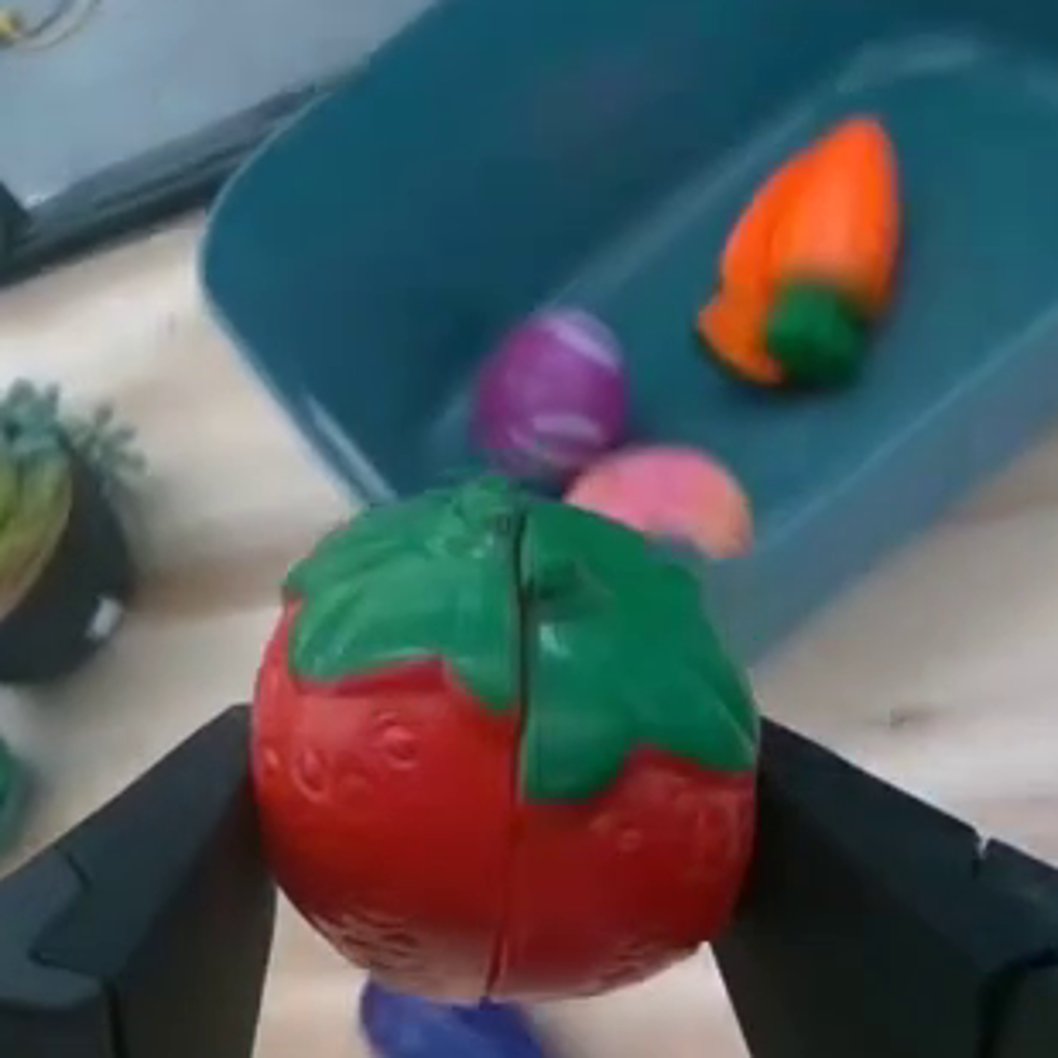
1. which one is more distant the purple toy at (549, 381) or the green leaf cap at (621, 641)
The purple toy
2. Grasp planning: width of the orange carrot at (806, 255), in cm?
5 centimetres
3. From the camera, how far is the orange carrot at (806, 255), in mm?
326 millimetres
